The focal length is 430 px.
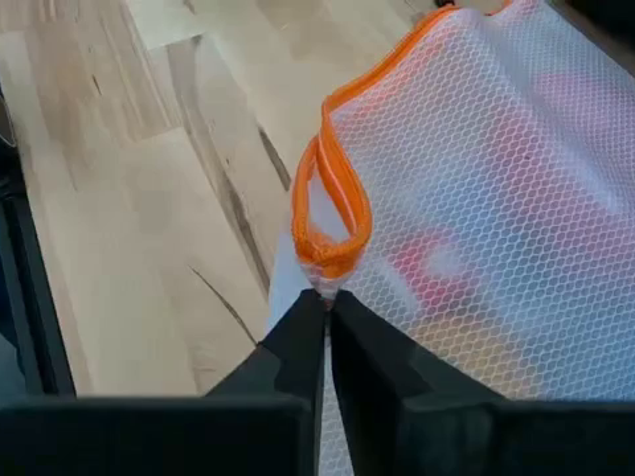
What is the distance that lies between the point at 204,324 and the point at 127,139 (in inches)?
5.02

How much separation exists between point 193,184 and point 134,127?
5.9 cm

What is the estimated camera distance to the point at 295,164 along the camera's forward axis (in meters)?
0.251

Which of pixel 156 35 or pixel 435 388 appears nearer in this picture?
pixel 435 388

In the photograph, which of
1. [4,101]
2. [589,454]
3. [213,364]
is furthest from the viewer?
[4,101]

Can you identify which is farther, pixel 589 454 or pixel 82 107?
pixel 82 107

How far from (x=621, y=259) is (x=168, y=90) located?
10.69 inches

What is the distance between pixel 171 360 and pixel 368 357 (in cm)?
15.4

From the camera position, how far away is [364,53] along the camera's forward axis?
0.970ft

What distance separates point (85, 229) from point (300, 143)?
0.435ft

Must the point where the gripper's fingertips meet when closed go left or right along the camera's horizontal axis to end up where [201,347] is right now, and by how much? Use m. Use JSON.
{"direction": "left", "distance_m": 0.059}

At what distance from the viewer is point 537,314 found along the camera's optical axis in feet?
0.668

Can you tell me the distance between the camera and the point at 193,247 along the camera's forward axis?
0.735 feet

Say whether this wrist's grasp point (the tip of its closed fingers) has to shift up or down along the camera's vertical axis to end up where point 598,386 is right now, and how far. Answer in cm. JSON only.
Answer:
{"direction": "down", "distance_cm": 4.7}

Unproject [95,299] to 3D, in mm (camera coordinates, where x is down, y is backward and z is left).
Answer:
(31, -209, 113)

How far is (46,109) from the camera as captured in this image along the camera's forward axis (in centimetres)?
25.9

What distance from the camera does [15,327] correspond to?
0.204 m

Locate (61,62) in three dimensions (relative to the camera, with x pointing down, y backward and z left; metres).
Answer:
(-0.119, -0.276, 0.173)

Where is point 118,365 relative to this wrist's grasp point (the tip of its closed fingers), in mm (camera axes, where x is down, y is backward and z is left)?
(41, -86, 97)

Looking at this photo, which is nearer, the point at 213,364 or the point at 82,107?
the point at 213,364

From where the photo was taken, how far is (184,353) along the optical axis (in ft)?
0.656

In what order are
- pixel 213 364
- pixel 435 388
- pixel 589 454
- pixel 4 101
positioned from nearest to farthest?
pixel 589 454, pixel 435 388, pixel 213 364, pixel 4 101

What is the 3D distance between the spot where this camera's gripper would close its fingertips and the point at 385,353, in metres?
0.039

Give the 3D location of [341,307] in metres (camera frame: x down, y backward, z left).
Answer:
(0.015, -0.091, -0.005)

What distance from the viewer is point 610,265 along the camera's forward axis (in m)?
0.214

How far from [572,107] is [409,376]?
0.268 metres

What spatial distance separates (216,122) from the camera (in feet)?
0.860
